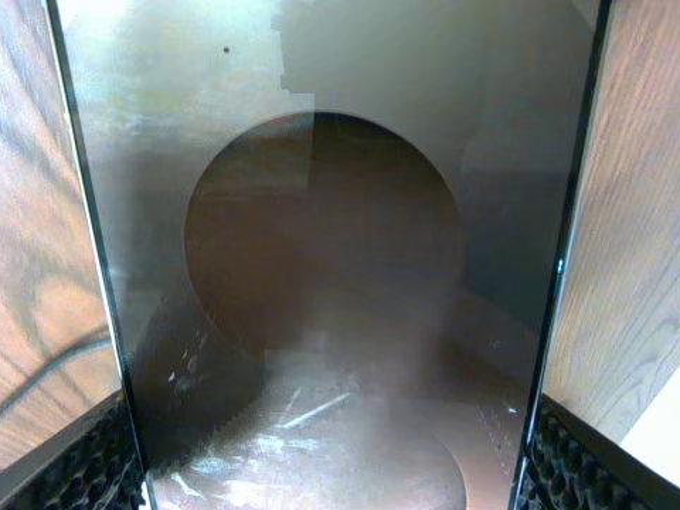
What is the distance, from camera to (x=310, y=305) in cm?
8.9

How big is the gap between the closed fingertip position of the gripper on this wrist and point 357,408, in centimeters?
0.5

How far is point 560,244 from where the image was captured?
0.270 feet

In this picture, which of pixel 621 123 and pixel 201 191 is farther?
pixel 621 123

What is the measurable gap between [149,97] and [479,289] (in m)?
0.067

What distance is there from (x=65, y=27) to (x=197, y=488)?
0.093 m

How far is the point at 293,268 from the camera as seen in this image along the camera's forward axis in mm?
86

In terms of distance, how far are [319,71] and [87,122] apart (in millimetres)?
40

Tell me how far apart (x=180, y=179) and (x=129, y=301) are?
27 mm

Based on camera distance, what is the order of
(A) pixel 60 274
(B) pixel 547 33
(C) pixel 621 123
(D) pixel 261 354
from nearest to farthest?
1. (B) pixel 547 33
2. (D) pixel 261 354
3. (A) pixel 60 274
4. (C) pixel 621 123

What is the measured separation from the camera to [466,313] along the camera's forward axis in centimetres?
8.8

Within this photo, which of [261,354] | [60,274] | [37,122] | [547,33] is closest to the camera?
[547,33]

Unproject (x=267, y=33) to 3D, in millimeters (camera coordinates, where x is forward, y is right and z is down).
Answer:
(70, -11, -34)

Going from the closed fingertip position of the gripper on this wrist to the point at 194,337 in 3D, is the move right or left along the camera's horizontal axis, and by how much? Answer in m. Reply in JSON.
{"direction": "left", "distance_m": 0.028}

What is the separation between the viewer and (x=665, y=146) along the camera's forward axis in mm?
298

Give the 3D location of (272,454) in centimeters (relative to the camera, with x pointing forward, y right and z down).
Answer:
(10.0, -1.5, 4.3)

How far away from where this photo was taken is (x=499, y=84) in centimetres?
7.2

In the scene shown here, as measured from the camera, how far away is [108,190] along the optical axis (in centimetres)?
8.1

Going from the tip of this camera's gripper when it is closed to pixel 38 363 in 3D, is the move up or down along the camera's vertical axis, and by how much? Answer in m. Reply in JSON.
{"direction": "down", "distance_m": 0.027}

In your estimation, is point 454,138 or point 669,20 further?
point 669,20

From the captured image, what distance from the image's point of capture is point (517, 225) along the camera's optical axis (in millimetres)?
81

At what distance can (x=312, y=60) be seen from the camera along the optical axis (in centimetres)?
7.1

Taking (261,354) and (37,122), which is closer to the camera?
(261,354)

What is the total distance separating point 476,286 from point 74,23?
0.080 meters

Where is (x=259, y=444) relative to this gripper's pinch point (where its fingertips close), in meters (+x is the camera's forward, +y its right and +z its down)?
(0.004, -0.017, 0.007)

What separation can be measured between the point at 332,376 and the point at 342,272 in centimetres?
2.3

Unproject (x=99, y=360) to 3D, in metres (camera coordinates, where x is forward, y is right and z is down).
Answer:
(0.272, -0.143, 0.063)
